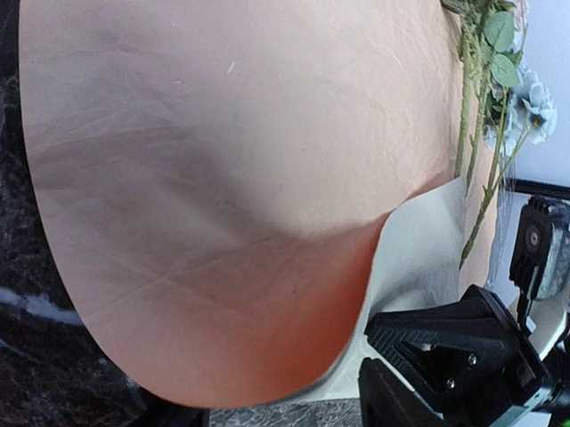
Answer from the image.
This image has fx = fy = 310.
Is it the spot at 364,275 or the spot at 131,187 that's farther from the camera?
The spot at 364,275
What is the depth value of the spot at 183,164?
8.2cm
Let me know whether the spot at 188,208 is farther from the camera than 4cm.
Yes
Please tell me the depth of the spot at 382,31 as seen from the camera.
13.5cm
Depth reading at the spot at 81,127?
6.2cm
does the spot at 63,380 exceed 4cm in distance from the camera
Yes
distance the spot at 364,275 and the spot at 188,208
10.4cm
